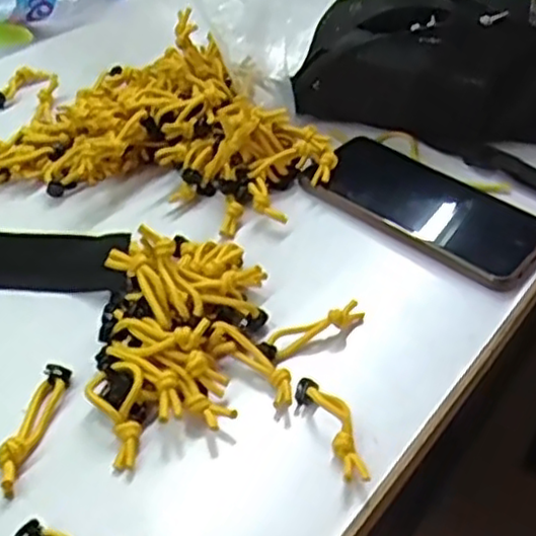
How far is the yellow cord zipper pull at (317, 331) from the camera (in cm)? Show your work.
Edge pixels: (263, 352), (357, 308)
Physical size ≈ 5.5 cm
Size in the image = √((357 - 263)² + (352 - 308)²) = 104 px
Focal length ≈ 690 px
Depth = focal length · physical size / size in the image = 690 · 5.5 / 104 = 36.5 cm
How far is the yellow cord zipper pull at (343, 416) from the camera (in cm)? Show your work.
Edge pixels: (302, 378), (369, 480)
Physical size ≈ 5.7 cm
Size in the image = √((369 - 302)² + (480 - 378)²) = 122 px
Depth = focal length · physical size / size in the image = 690 · 5.7 / 122 = 32.2 cm
